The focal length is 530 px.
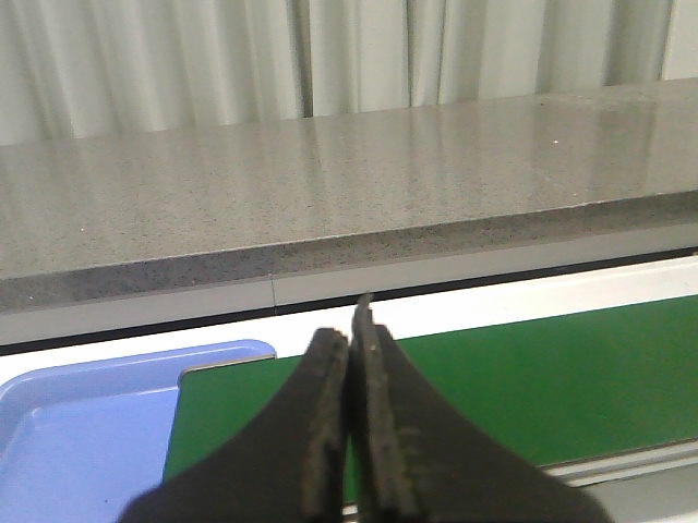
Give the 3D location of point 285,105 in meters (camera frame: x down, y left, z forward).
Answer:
(-0.294, 0.144, 1.192)

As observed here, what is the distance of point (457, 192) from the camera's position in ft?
2.317

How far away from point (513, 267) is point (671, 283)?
7.08 inches

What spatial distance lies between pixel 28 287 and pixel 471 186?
538mm

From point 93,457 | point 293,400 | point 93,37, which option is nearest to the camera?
point 293,400

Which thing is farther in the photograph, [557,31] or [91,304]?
[557,31]

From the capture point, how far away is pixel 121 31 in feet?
3.525

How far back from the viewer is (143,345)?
59.6cm

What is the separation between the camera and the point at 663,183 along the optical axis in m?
0.672

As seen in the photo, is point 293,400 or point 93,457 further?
point 93,457

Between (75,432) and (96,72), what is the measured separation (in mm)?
846

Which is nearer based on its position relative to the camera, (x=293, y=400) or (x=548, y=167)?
(x=293, y=400)

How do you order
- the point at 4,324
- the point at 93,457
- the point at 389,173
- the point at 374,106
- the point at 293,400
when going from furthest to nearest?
the point at 374,106 > the point at 389,173 > the point at 4,324 > the point at 93,457 > the point at 293,400

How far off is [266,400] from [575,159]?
59.6 centimetres

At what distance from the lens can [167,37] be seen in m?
1.098

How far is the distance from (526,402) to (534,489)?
1.158 feet

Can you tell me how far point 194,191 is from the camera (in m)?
0.780

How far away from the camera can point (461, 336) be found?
46.2 centimetres

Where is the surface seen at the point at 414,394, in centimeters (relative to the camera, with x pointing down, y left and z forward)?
(2.5, -1.0, 8.6)

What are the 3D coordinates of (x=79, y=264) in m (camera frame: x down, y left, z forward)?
(0.029, 0.291, 0.578)

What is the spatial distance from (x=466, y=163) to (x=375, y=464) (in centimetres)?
77.5

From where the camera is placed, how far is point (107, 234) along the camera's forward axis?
0.649 metres

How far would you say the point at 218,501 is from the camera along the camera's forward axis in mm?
60
